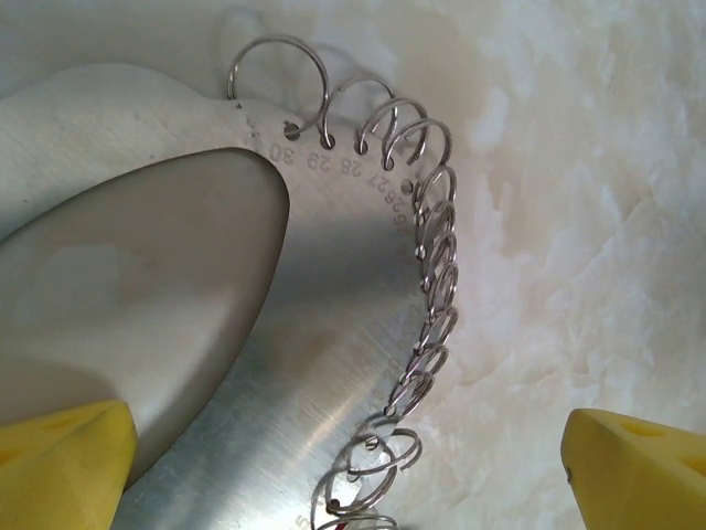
[INFO] the point at x=24, y=175 distance from viewpoint: 8 centimetres
[INFO] the point at x=211, y=294 camera depth: 10 centimetres
[INFO] estimated depth of the point at x=570, y=205: 18 centimetres
